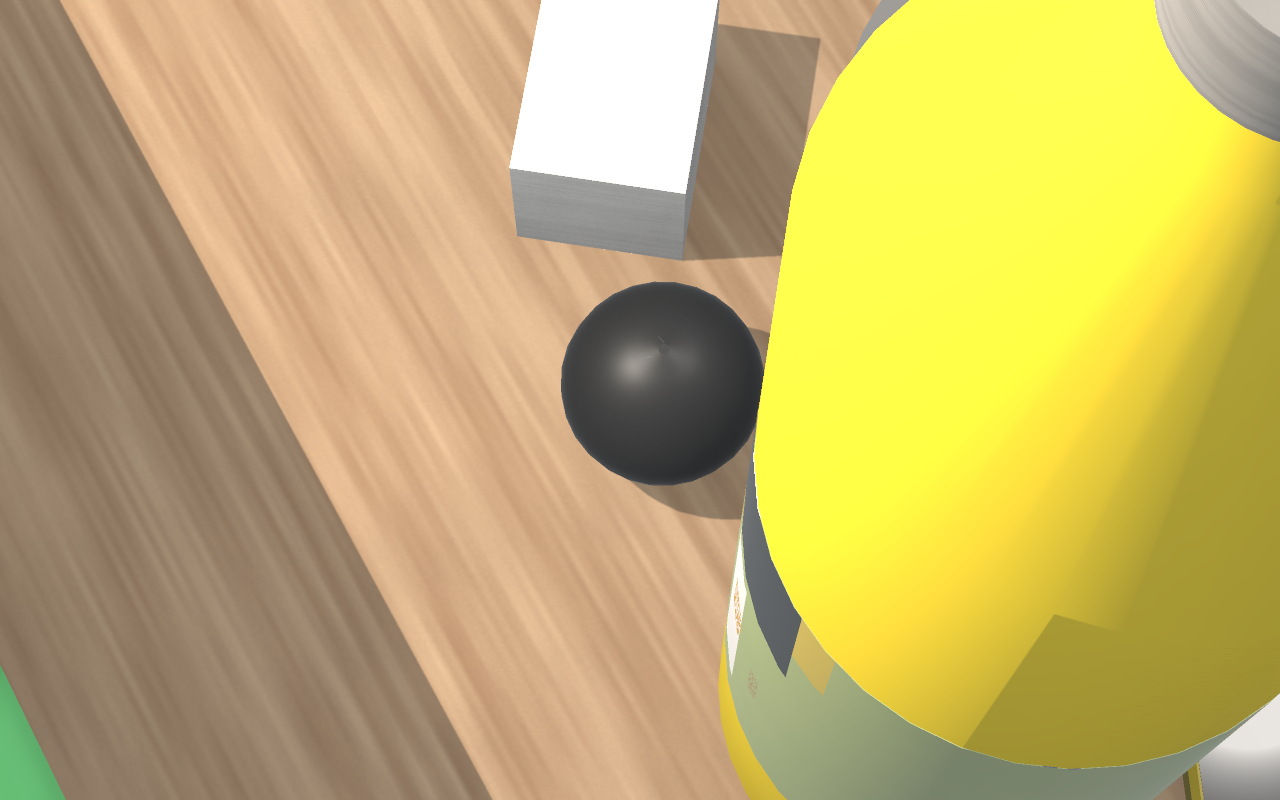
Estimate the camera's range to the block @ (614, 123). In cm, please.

around 49.8 centimetres

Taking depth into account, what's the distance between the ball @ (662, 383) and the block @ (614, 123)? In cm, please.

around 5.9 centimetres

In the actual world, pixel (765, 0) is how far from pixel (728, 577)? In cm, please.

around 13.4 centimetres

